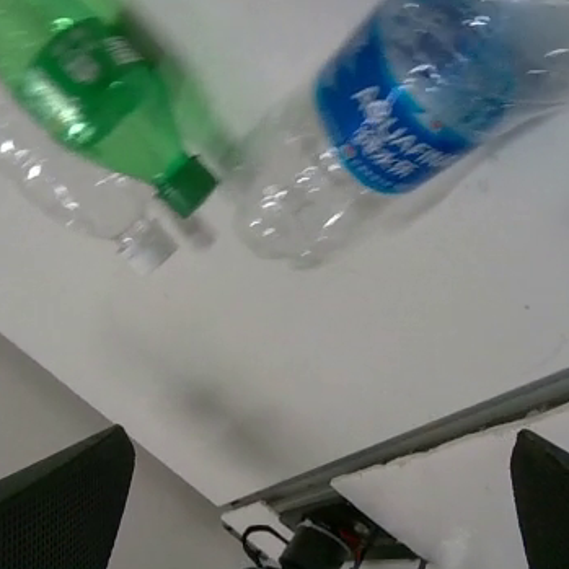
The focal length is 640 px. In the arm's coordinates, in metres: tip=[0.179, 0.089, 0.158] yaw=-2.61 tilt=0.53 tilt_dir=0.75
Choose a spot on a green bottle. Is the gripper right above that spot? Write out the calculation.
Green bottle: pixel (38, 22)
Where the gripper would land: (551, 95)
Gap right in the image ≈ -0.238 m
Gap up in the image ≈ -0.030 m (as if seen from straight overhead; perspective puts the point's pixel above the landing spot)
Image right, in the arm's axes = (cos(yaw), sin(yaw)) = (cos(-2.61), sin(-2.61)) = (-0.862, -0.507)
Image up, in the arm's axes = (-sin(yaw), cos(yaw)) = (0.507, -0.862)
Move = gap right × image right + gap up × image up = -0.238 × (-0.862, -0.507) + (-0.030) × (0.507, -0.862) = (0.190, 0.147) m
New position = tip + move = (0.179, 0.089) + (0.190, 0.147) = (0.369, 0.236) m
Length of the move = √(0.190² + 0.147²) = 0.240 m
Lined up (within 0.02 m)? 0.240 ≥ 0.02, so no
